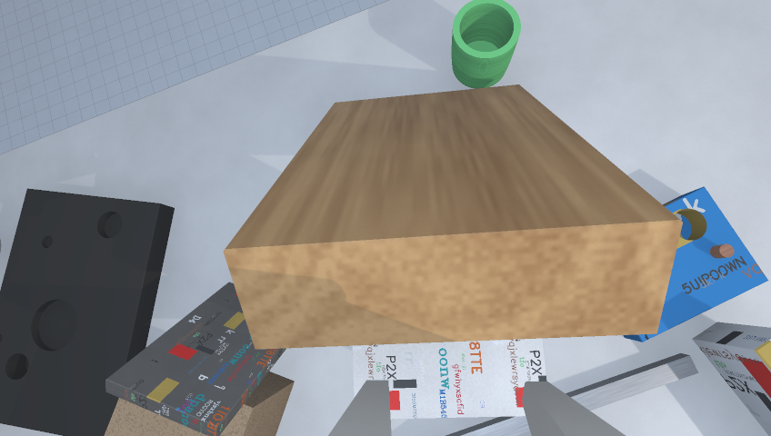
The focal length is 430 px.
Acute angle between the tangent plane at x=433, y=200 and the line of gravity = 37°
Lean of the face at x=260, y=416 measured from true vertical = 0°
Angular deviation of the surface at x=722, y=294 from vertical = 90°
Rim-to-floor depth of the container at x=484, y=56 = 0.041 metres
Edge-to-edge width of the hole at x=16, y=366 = 0.018 metres
